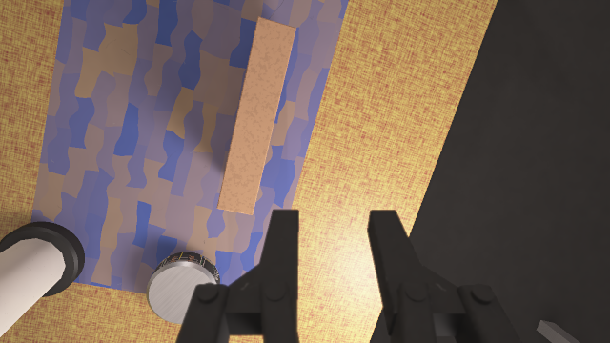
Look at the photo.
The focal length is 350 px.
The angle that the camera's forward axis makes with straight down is 14°.
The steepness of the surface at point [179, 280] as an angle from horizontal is 0°.
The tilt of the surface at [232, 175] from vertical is 90°.
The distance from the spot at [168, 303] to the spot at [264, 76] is 30 cm.
